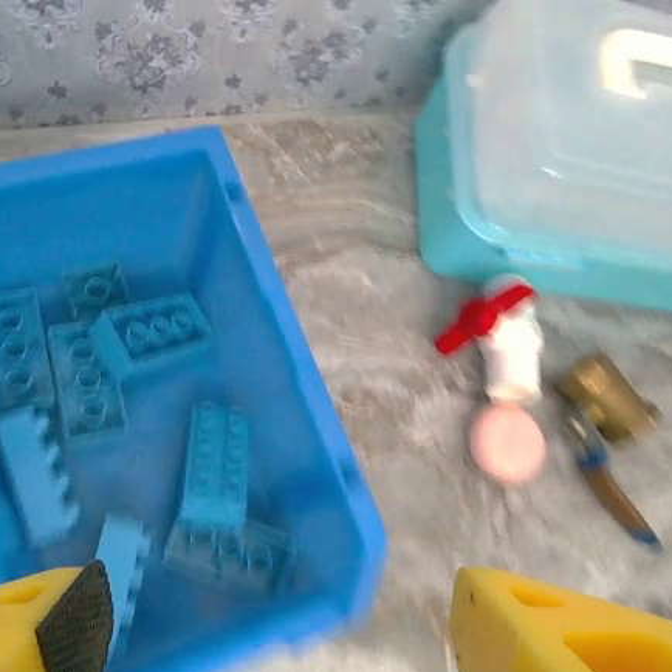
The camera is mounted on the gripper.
Up or down, and how much, to bring the fingers in line with the pale blue lidded case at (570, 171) in the wrist camera picture?
3.0cm up

How far must the arm move sideways so the gripper is aligned with the bright blue tray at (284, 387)?
0.4cm right

How far would my fingertips travel in a straight line to get to the brass fitting?
36.9cm

Approach-axis distance from fingertips to the pink disc, please.
25.4cm

How deep is the red-handled white valve relative to the fingertips, in the gripper's pointing direction?
28.4cm

Moving forward 41cm along where it's aimed, does the hand stay short of the bright blue tray? Answer yes or no.
no

Where is the pale blue lidded case left-right relative to the gripper fingers, and how far?
15.6cm right

